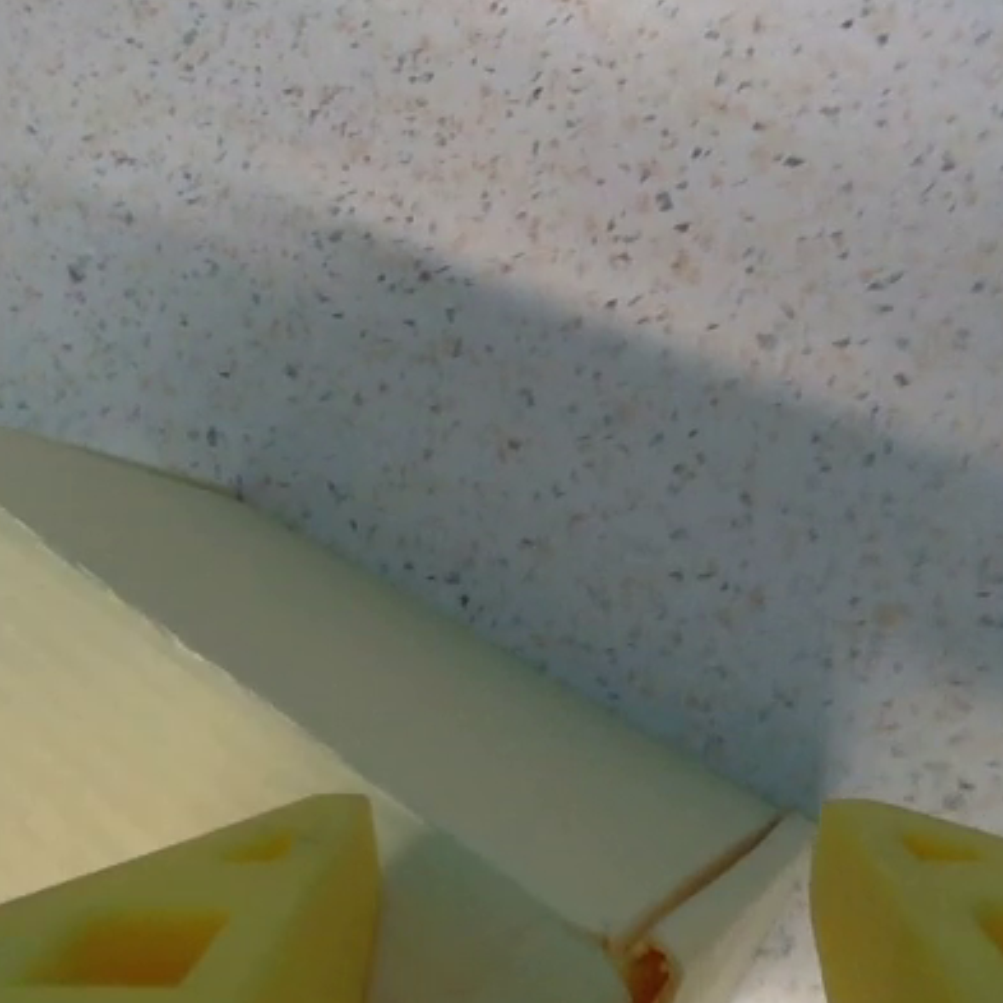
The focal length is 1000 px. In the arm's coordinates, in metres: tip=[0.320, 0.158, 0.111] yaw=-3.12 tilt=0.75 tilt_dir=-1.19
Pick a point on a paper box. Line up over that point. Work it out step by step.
Paper box: pixel (52, 659)
Spot straight below the gripper: (723, 796)
Error right in the picture ≈ -0.067 m
Error up in the picture ≈ 0.018 m
Picture right, in the arm's axes = (cos(yaw), sin(yaw)) = (cos(-3.12), sin(-3.12)) = (-1.000, -0.022)
Picture up, in the arm's axes = (-sin(yaw), cos(yaw)) = (0.022, -1.000)
Move = error right × picture right + error up × picture up = -0.067 × (-1.000, -0.022) + 0.018 × (0.022, -1.000) = (0.067, -0.017) m
Goal = tip + move = (0.320, 0.158) + (0.067, -0.017) = (0.387, 0.141) m
Distance to move = √(0.067² + (-0.017)²) = 0.069 m
Lined up before the move (within 0.02 m)? 0.069 ≥ 0.02, so no
